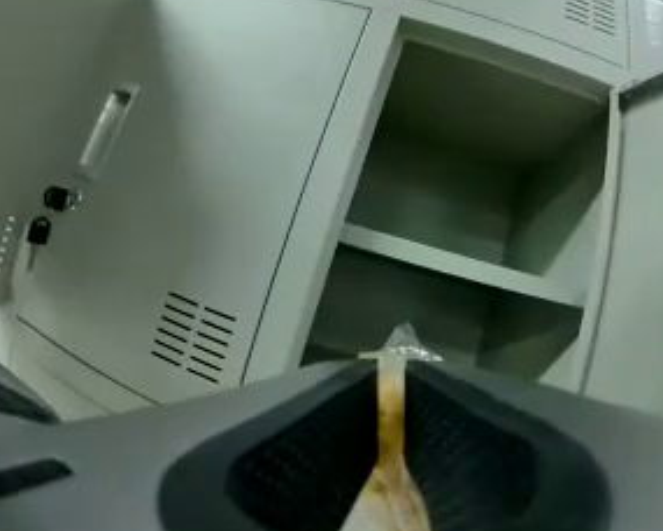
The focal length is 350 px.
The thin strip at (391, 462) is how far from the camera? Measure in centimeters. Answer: 11.9 cm
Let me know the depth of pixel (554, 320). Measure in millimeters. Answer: 401 mm
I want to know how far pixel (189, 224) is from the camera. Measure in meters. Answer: 0.303 m
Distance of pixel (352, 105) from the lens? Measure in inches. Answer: 11.4 in
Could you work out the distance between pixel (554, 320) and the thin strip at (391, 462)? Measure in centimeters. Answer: 38.4 cm
